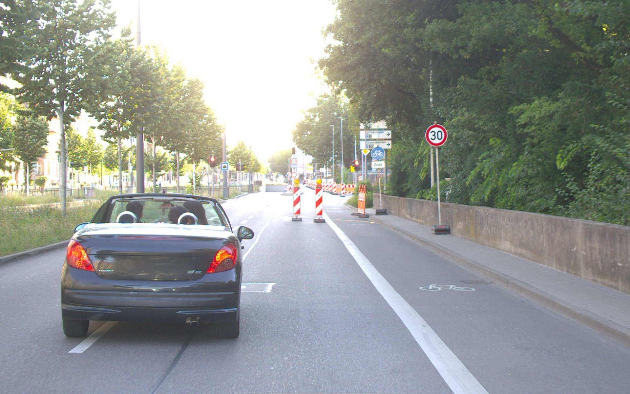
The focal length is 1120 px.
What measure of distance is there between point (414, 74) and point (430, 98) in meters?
7.18

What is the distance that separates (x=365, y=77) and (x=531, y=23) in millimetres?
17513

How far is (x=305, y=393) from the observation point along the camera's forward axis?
8206mm

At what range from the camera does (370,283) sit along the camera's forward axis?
1695 centimetres

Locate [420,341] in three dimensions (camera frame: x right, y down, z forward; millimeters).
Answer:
(1046, 1425, 10888)

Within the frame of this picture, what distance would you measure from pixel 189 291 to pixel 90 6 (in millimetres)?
22486

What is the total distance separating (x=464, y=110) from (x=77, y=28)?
10957 mm

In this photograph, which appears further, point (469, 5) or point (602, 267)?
point (469, 5)

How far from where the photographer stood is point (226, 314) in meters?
9.77

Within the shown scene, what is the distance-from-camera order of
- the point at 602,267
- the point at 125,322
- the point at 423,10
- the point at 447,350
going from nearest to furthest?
the point at 125,322, the point at 447,350, the point at 602,267, the point at 423,10

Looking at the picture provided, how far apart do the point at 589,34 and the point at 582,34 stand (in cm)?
17

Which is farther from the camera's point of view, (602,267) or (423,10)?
(423,10)

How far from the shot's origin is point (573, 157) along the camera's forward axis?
60.1 feet

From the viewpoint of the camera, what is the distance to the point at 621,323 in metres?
11.6

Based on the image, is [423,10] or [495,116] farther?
[423,10]

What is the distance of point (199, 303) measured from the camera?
388 inches

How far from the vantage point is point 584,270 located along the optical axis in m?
16.5

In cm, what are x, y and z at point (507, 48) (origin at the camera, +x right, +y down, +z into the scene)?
(536, -396, 3091)

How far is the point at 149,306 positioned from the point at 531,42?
19.4 m

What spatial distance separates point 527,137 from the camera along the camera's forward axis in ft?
81.6

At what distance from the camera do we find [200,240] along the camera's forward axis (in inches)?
393

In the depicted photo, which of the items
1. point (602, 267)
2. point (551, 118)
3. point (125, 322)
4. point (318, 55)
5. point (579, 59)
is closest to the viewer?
point (125, 322)

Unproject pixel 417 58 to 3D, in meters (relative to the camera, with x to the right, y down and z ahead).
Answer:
(3.91, -4.96, 41.87)
